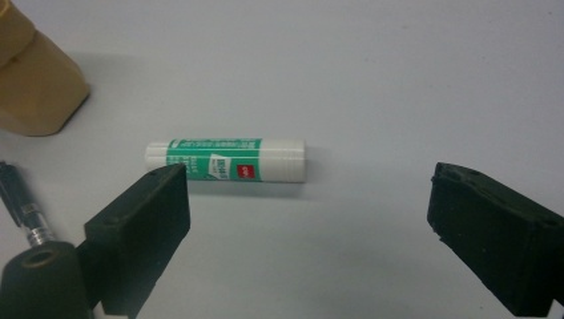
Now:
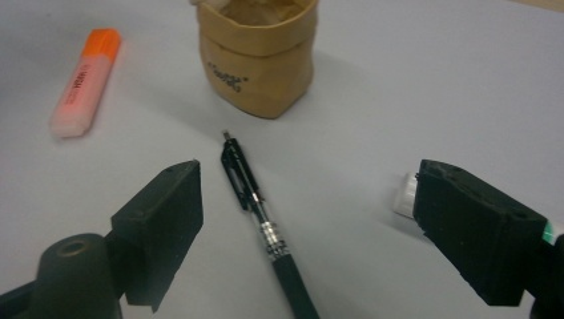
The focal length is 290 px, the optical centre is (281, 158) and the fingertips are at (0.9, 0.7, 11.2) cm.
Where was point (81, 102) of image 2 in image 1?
out of view
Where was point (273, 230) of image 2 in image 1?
[39, 235]
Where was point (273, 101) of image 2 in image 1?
[35, 118]
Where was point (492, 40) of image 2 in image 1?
out of view
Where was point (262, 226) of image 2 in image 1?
[30, 234]
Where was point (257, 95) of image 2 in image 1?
[13, 117]
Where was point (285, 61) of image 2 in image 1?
[10, 78]
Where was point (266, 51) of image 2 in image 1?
out of view
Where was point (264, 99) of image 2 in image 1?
[23, 118]
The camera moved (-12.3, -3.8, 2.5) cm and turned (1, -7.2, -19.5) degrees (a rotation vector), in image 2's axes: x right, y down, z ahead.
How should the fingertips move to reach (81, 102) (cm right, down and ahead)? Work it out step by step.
In image 1: out of view, so can't triangulate
Depth by eye ~ 21.1 cm
Right of the camera ~ -14.7 cm
Down from the camera ~ -4.1 cm
Offset = (right, down, depth) - fingertips = (-14.7, -4.1, 21.1) - (0.9, 0.7, 11.2) = (-15.6, -4.8, 9.9) cm
Is that point where the fingertips would close? no
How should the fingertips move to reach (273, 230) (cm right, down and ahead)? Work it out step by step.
In image 1: (39, 235)
Lens distortion: small
With the camera's turn undone = (39, 235) rotated by (-1, 7.2, 19.5) degrees = (83, 161)
Parallax in x = 83 - 273 = -190 px
Pixels from centre = 83 - 281 = -198 px
Depth = (focal length * move right - pixels from centre * move ahead) / parallax = (290 * (-12.3) - (-198) * 2.5) / (-190) = (-3567 - (-495)) / (-190) = -3072 / (-190) = 16.2 cm
Right of the camera = (x - centre x) * depth / focal length = (273 - 281) * 16.2 / 290 = -0.4 cm
Down from the camera = (y - centre y) * depth / focal length = (230 - 158) * 16.2 / 290 = 4.0 cm
Offset = (right, down, depth) - fingertips = (-0.4, 4.0, 16.2) - (0.9, 0.7, 11.2) = (-1.3, 3.3, 5.0) cm
Is that point where the fingertips would close? no
